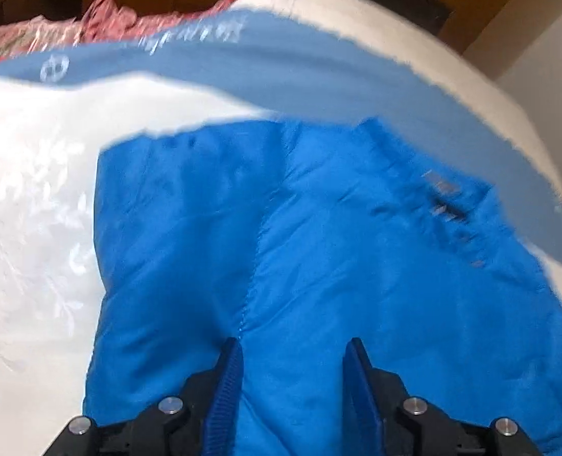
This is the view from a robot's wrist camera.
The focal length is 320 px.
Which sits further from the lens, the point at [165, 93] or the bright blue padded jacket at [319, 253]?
The point at [165, 93] is the more distant one.

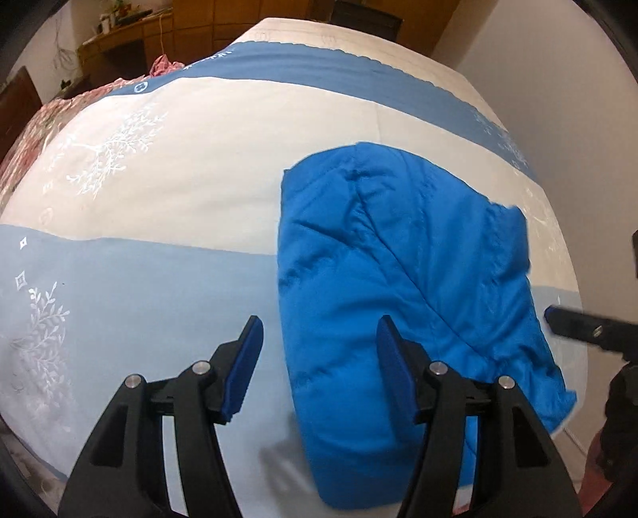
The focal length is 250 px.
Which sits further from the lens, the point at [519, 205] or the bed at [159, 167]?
The point at [519, 205] is the more distant one.

